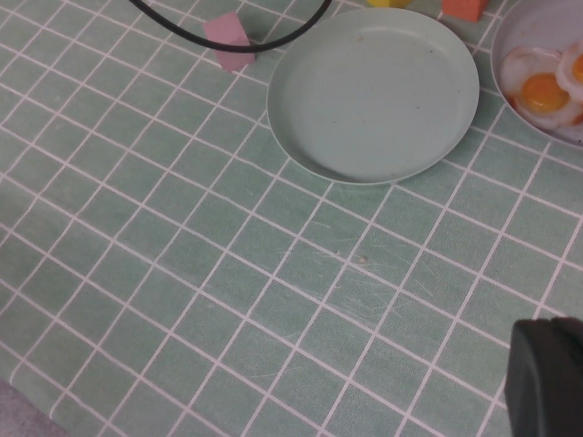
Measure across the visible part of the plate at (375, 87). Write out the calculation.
Physical span: about 18.8 cm
Opposite edges: (267, 96), (478, 96)
Span in pixels = 478 - 267 = 211 px
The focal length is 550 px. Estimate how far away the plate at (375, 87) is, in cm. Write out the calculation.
Distance from the camera = focal length * physical span / span in pixels = 550 * 18.8 / 211 = 49.0 cm
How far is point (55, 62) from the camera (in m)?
0.590
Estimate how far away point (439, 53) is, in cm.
51.2
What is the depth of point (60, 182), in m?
0.525
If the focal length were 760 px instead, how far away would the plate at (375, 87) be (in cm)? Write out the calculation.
Distance from the camera = focal length * physical span / span in pixels = 760 * 18.8 / 211 = 67.7 cm
